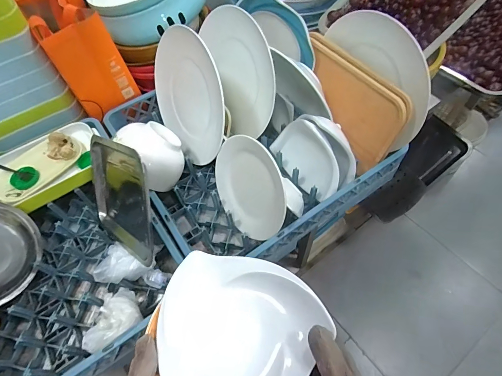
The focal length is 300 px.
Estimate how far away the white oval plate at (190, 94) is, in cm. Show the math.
Edges: (174, 25), (205, 165)
Physical span ≈ 30.0 cm
Apparent span = √((205 − 174)² + (165 − 25)²) = 143 px
Depth = focal length × physical span ÷ apparent span = 300 × 30.0 ÷ 143 = 62.9 cm
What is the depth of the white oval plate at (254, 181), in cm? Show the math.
Edges: (234, 135), (269, 239)
Physical span ≈ 20.4 cm
Apparent span = √((269 − 234)² + (239 − 135)²) = 110 px
Depth = focal length × physical span ÷ apparent span = 300 × 20.4 ÷ 110 = 55.6 cm
